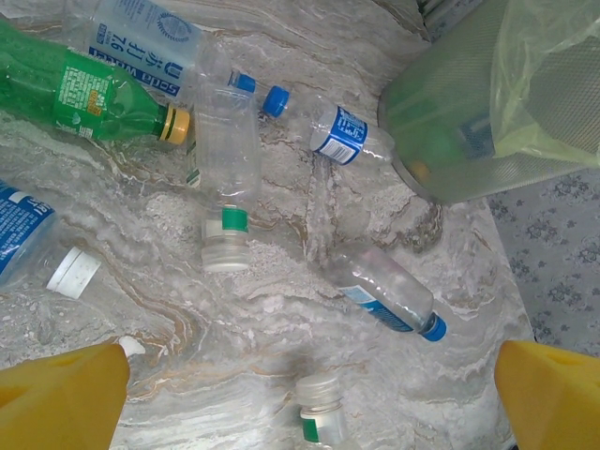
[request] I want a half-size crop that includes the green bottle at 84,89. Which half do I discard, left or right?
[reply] right
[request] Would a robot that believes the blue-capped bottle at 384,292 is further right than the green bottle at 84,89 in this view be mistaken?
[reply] no
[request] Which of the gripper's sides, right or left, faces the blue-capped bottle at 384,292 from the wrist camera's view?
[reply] right
